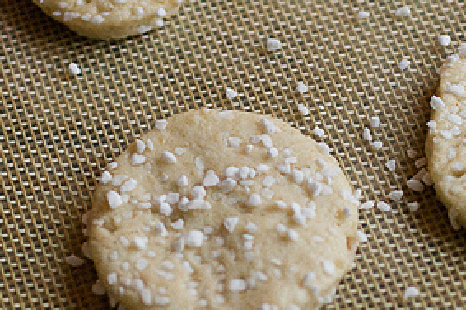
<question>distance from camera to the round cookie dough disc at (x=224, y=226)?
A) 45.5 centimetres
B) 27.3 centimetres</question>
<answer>B)</answer>
